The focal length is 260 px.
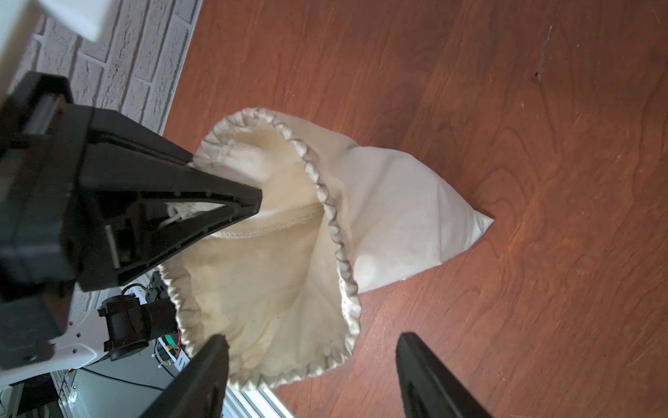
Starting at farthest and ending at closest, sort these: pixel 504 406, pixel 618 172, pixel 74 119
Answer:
pixel 504 406 > pixel 618 172 > pixel 74 119

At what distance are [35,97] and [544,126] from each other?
39.2 centimetres

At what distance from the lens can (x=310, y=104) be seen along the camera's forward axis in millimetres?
403

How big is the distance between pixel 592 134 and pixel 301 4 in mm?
423

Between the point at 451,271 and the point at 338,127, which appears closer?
the point at 451,271

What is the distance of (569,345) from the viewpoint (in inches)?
10.72

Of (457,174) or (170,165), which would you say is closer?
(170,165)

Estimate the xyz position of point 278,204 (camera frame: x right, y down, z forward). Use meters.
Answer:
(-0.035, -0.003, 0.156)

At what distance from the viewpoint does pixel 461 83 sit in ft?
1.048

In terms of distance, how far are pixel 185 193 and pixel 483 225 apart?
0.294 meters

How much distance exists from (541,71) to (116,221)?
1.275ft

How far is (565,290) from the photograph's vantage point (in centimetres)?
27.5

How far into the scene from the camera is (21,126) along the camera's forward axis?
8.2 centimetres

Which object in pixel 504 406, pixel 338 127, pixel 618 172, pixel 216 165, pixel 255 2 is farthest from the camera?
pixel 255 2

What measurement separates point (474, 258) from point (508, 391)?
0.128 meters

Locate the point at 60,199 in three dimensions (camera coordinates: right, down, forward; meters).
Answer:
(-0.082, -0.003, 0.071)

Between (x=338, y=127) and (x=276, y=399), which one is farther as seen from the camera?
(x=276, y=399)

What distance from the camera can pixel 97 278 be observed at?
0.105 meters

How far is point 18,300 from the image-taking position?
0.071 m

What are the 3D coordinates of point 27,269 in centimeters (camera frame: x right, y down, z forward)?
(-8.8, 1.6, 6.8)

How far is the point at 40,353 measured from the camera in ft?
0.288

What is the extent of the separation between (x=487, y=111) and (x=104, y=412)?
0.957 metres

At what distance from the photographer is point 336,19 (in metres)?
0.390
